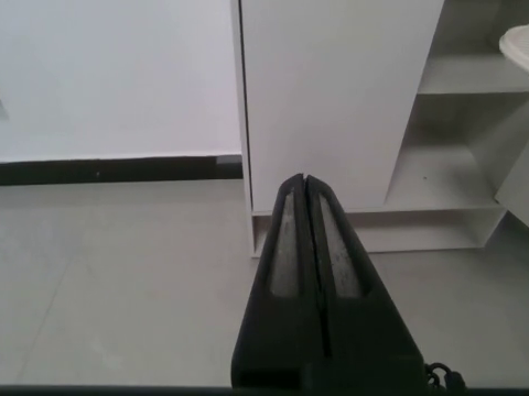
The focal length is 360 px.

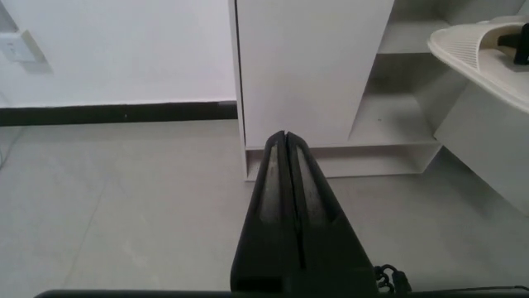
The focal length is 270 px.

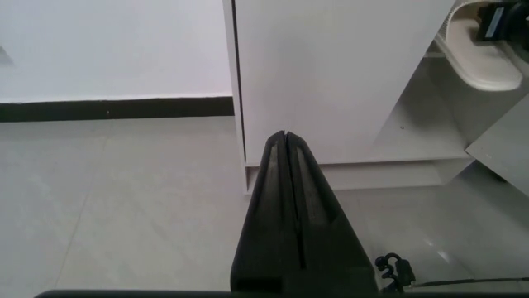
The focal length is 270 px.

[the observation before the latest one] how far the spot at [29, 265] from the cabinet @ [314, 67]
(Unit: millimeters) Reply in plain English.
The distance from the spot at [29, 265] to the cabinet @ [314, 67] is 689 millimetres.
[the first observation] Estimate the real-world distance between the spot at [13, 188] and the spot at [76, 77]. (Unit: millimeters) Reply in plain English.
The direct distance between the spot at [13, 188] and the spot at [76, 77] works out to 336 millimetres.
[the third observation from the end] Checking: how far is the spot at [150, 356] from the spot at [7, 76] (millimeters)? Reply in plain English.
Measured point to point, the spot at [150, 356] and the spot at [7, 76] are 585 millimetres apart.
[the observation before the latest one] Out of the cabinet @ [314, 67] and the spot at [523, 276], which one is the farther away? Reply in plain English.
Between the cabinet @ [314, 67] and the spot at [523, 276], the more distant from the lens is the spot at [523, 276].
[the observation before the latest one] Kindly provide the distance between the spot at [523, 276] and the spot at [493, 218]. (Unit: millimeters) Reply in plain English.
distance from the spot at [523, 276] to the spot at [493, 218] is roughly 127 millimetres
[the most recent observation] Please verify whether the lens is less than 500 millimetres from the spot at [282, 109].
Yes.
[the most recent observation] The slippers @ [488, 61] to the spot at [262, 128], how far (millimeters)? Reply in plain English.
In the real scene, the slippers @ [488, 61] and the spot at [262, 128] are separated by 292 millimetres, point to point.
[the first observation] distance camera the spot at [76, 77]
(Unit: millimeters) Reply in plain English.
Measured from the camera, the spot at [76, 77] is 696 millimetres away.
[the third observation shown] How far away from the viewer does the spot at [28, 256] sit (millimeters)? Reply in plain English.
The estimated depth of the spot at [28, 256] from the camera is 529 millimetres.
